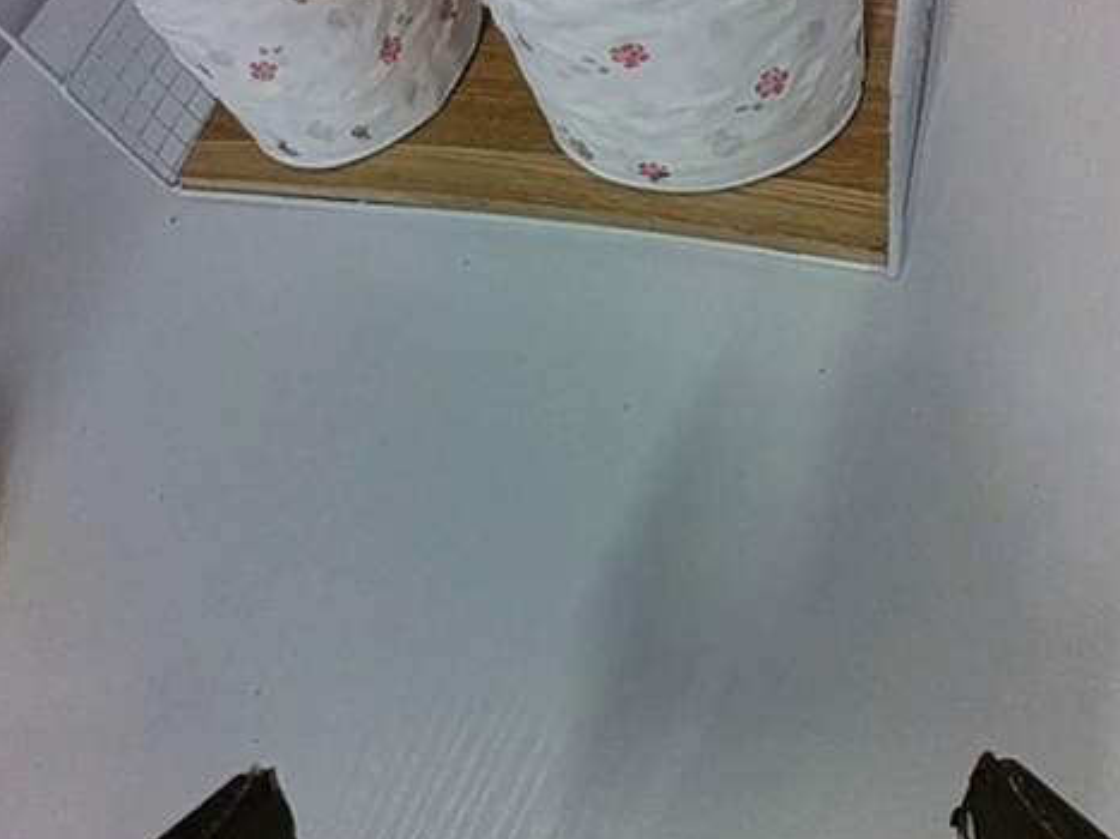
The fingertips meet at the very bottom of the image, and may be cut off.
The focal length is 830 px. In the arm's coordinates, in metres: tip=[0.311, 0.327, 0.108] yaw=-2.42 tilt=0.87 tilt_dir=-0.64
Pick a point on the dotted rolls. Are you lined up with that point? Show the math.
Dotted rolls: pixel (667, 1)
Where the gripper would land if it went straight down: (730, 773)
Error right in the image ≈ 0.009 m, ignoring height (the point only appears left of the landing spot because of the viewpoint)
Error up in the image ≈ 0.157 m
Image right, in the arm's axes = (cos(yaw), sin(yaw)) = (cos(-2.42), sin(-2.42)) = (-0.751, -0.661)
Image up, in the arm's axes = (-sin(yaw), cos(yaw)) = (0.661, -0.751)
Move = error right × image right + error up × image up = 0.009 × (-0.751, -0.661) + 0.157 × (0.661, -0.751) = (0.097, -0.124) m
Target = tip + move = (0.311, 0.327) + (0.097, -0.124) = (0.408, 0.203) m
Length of the move = √(0.097² + (-0.124)²) = 0.157 m
Lined up (within 0.02 m)? 0.157 ≥ 0.02, so no
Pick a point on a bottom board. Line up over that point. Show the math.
Bottom board: pixel (595, 192)
Where the gripper would land if it went straight down: (730, 773)
Error right in the image ≈ -0.031 m
Error up in the image ≈ 0.170 m
Image right, in the arm's axes = (cos(yaw), sin(yaw)) = (cos(-2.42), sin(-2.42)) = (-0.751, -0.661)
Image up, in the arm's axes = (-sin(yaw), cos(yaw)) = (0.661, -0.751)
Move = error right × image right + error up × image up = -0.031 × (-0.751, -0.661) + 0.170 × (0.661, -0.751) = (0.136, -0.107) m
Target = tip + move = (0.311, 0.327) + (0.136, -0.107) = (0.447, 0.220) m
Length of the move = √(0.136² + (-0.107)²) = 0.173 m
Lined up before the move (within 0.02 m)? 0.173 ≥ 0.02, so no
